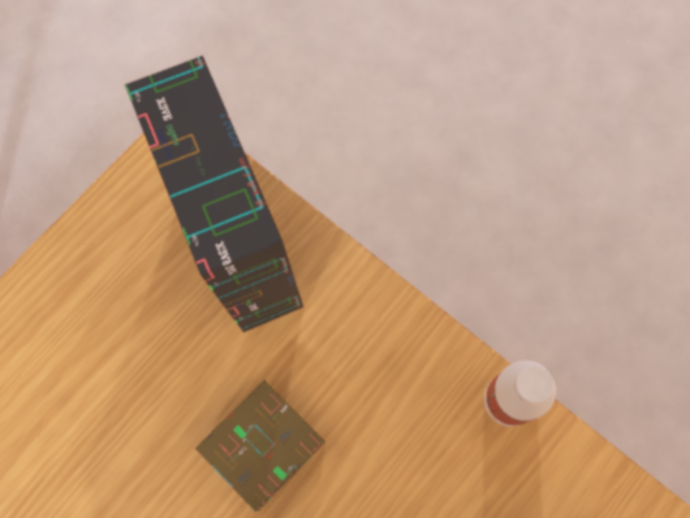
- what depth is the box at 215,193 at
A: 58.8 centimetres
B: 28.7 centimetres
C: 246.9 centimetres
D: 120.5 centimetres
- A
- Please tell me the depth of the bottle at 519,394 as seen from the camera.
A: 30.5 centimetres
B: 64.1 centimetres
- B
- Tell me how much more distant the surface at 420,34 is than the surface at 268,472.
A: 130.7 centimetres
B: 87.0 centimetres
- B
- how about the surface at 224,461, is it farther than 100 centimetres from the camera
A: No
B: Yes
- A
- How far back from the lens is the surface at 22,502?
A: 32.9 centimetres
B: 22.0 centimetres
C: 73.6 centimetres
D: 49.2 centimetres
- C
- depth of the surface at 212,137
A: 60.1 centimetres
B: 39.1 centimetres
- A
- what is distance of the surface at 267,394 to the camera
A: 112.6 centimetres
B: 73.0 centimetres
C: 30.6 centimetres
D: 47.3 centimetres
- B
